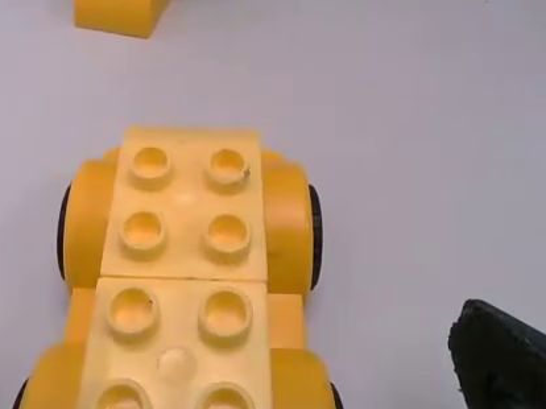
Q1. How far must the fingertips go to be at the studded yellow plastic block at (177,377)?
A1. 1.2 centimeters

